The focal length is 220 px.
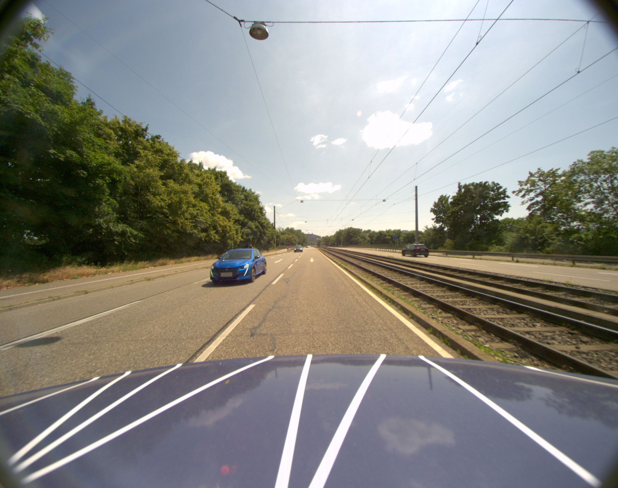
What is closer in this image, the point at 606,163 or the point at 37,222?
the point at 37,222

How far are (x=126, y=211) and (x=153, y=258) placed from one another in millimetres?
4170

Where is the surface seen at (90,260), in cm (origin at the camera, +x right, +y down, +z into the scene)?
(-1460, 91, 1439)

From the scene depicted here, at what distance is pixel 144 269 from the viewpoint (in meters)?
15.1

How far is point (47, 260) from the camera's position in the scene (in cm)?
1088

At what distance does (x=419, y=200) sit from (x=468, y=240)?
14.3 meters

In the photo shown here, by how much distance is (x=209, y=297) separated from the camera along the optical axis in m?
7.35

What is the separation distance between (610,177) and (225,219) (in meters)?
35.5

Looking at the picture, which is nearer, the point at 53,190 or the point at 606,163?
the point at 53,190

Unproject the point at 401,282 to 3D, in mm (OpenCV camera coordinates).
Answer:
(3946, 1561, 9397)

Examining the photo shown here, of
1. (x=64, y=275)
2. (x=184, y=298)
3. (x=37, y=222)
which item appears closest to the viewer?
(x=184, y=298)

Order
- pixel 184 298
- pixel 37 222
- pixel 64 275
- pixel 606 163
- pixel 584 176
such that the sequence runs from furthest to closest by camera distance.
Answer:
pixel 584 176 > pixel 606 163 > pixel 37 222 > pixel 64 275 > pixel 184 298

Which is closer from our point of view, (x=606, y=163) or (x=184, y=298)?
(x=184, y=298)

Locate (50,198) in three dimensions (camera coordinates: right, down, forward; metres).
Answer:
(-11.25, -2.06, 9.40)

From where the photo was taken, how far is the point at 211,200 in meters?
26.6

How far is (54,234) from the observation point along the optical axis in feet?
38.6

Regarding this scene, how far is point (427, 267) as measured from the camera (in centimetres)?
1417

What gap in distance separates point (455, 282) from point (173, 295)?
35.9ft

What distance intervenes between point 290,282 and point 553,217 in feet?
110

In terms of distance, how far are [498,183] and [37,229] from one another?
1734 inches

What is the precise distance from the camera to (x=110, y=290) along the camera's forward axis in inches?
352

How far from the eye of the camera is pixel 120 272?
13139 mm

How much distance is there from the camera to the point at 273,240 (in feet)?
159
